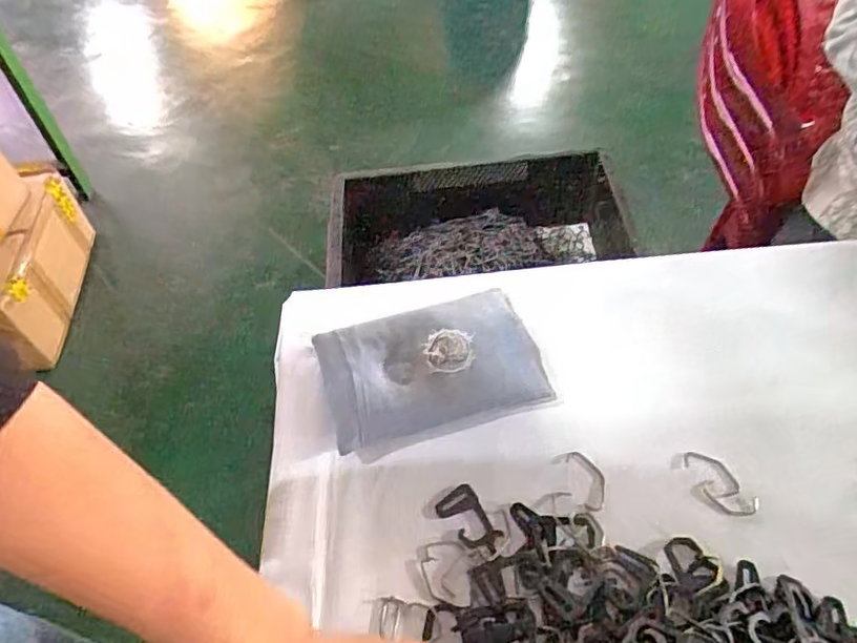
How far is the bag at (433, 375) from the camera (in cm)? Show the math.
Endpoints: (327, 403), (538, 349)
Real span ≈ 17.3 cm
Span in the image = √((538 − 327)² + (403 − 349)²) = 218 px
Focal length ≈ 630 px
Distance = focal length × real span ÷ span in the image = 630 × 17.3 ÷ 218 = 50.0 cm
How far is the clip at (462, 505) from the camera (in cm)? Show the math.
Endpoints: (444, 494), (497, 551)
Real span ≈ 5.4 cm
Span in the image = √((497 − 444)² + (551 − 494)²) = 78 px
Distance = focal length × real span ÷ span in the image = 630 × 5.4 ÷ 78 = 43.6 cm
